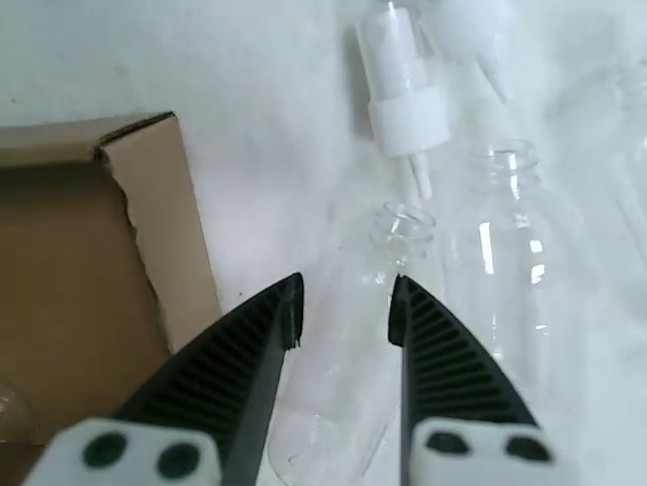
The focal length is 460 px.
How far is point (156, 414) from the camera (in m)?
0.084
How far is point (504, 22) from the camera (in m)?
0.155
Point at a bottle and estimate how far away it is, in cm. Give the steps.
Position in the image: (518, 277)
Endpoints: (448, 300), (590, 300)
Apparent span = 590 - 448 = 142 px
True span ≈ 5.7 cm
Distance from the camera = focal length · true span / apparent span = 460 · 5.7 / 142 = 18.5 cm
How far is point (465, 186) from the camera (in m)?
0.176
